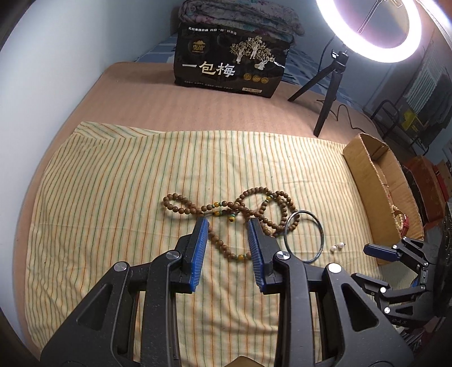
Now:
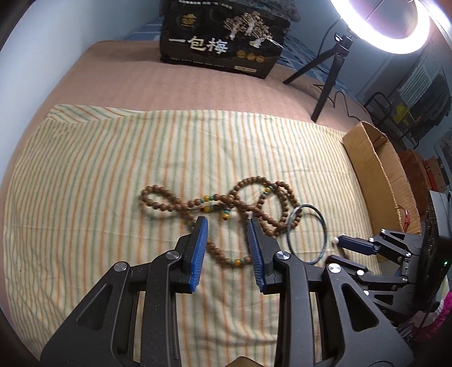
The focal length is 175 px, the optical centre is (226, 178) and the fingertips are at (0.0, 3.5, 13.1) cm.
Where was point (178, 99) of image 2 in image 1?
[192, 120]
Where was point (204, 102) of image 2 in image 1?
[215, 123]
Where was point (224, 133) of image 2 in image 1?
[232, 150]
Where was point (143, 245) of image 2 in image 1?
[163, 241]
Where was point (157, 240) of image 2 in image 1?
[176, 237]
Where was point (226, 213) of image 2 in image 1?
[231, 216]
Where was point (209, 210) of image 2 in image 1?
[219, 214]
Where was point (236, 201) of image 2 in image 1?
[241, 207]
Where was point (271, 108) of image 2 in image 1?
[275, 126]
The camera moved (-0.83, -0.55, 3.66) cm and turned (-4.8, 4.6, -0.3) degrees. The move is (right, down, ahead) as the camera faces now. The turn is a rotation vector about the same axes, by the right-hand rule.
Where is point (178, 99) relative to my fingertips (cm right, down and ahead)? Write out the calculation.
Match in image 1: (192, 120)
Lens distortion: too large to triangulate
Estimated depth ≈ 22.5 cm
Right of the camera ≈ -6.9 cm
Down from the camera ≈ -11.3 cm
Offset = (right, down, depth) - fingertips = (-6.9, -11.3, 22.5) - (0.0, 3.5, 13.1) = (-6.9, -14.8, 9.4) cm
Between the fingers? no
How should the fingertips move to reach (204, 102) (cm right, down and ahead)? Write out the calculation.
Match in image 1: (215, 123)
Lens distortion: small
Corrected for the turn = (215, 123) rotated by (4.8, -4.6, 0.3) degrees = (201, 106)
Shift in y = 106 - 102 = 4 px, too small to triangulate
Estimated depth ≈ 23.5 cm
Right of the camera ≈ -3.1 cm
Down from the camera ≈ -10.9 cm
Offset = (right, down, depth) - fingertips = (-3.1, -10.9, 23.5) - (0.0, 3.5, 13.1) = (-3.1, -14.4, 10.4) cm
Between the fingers? no
